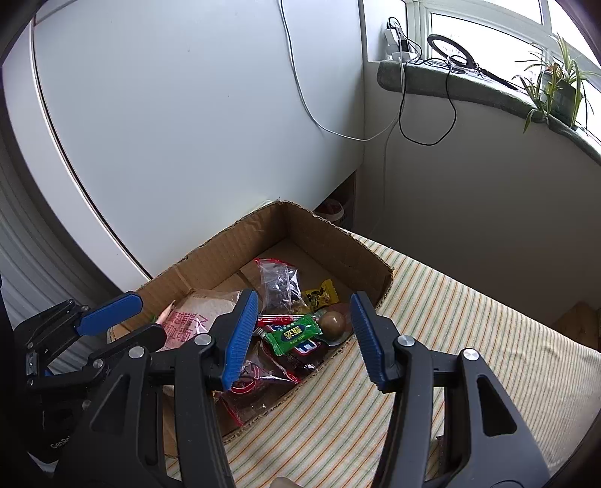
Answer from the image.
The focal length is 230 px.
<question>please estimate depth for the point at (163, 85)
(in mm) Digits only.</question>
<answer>175</answer>
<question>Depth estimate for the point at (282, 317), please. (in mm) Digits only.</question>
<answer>203</answer>
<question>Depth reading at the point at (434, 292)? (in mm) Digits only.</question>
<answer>225</answer>
